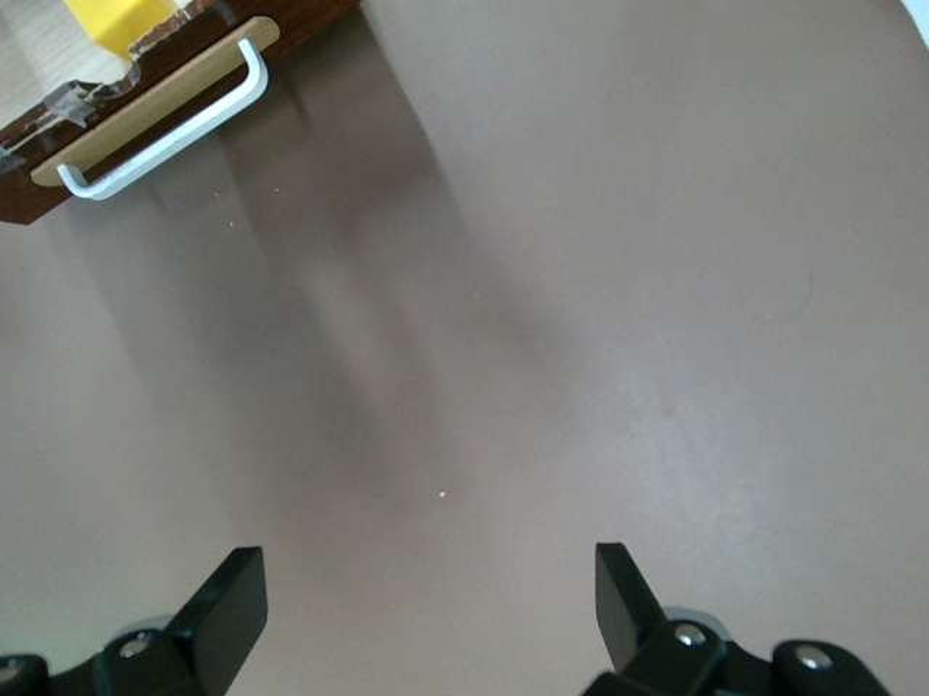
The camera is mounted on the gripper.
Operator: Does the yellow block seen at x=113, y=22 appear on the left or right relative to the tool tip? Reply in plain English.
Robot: Left, I think.
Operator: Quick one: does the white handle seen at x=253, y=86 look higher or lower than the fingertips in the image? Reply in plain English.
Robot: The white handle seen at x=253, y=86 is higher in the image.
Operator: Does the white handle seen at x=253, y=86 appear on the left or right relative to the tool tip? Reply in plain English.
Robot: Left, I think.
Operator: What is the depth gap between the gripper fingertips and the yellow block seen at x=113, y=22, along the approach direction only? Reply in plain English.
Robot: Looks like 227 mm.
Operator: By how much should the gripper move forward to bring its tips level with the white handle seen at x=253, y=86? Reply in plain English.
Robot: 227 mm along the approach axis.
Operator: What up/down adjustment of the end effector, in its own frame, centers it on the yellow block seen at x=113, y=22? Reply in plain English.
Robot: You'd move 247 mm up.
